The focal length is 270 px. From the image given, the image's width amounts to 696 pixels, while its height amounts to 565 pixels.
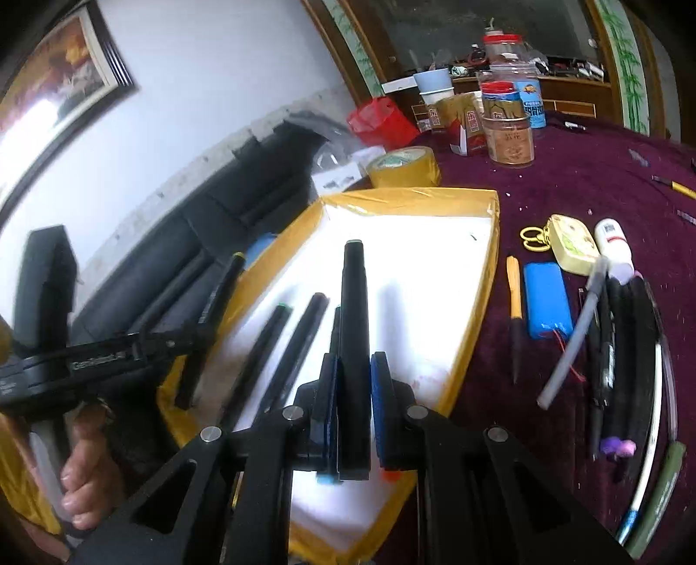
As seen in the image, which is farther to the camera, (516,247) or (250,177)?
(250,177)

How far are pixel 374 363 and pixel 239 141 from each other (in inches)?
56.79

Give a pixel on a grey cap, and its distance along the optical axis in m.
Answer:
(575, 343), 0.125 m

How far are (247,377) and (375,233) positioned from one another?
200mm

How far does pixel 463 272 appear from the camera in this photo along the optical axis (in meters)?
0.21

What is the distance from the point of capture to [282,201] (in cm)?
113.9

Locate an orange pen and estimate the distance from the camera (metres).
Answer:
(516, 300), 0.175 metres

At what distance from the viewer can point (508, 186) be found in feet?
0.95

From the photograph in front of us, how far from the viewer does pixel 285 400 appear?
0.595ft

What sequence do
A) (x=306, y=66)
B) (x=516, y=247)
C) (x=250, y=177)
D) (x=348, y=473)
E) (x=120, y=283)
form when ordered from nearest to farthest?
(x=348, y=473), (x=516, y=247), (x=120, y=283), (x=250, y=177), (x=306, y=66)

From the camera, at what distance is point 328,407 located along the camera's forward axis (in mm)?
78

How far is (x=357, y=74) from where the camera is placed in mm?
1232

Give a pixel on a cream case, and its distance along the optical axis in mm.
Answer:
(570, 239), 166 mm

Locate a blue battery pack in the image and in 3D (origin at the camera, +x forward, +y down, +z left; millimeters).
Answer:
(547,300), at (153, 5, -142)

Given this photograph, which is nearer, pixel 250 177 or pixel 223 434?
pixel 223 434

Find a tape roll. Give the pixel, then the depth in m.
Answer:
[402, 167], 0.328 m

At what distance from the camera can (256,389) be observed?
201 mm

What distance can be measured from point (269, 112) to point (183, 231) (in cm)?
84.8

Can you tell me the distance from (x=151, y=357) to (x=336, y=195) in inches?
11.22

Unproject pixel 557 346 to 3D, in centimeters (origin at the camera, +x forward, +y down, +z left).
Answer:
(14.0, 3.6, -14.3)

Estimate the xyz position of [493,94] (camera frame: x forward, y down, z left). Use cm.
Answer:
(25.2, -27.6, -20.1)

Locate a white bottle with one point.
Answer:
(614, 244)

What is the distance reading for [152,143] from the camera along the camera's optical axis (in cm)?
85.3
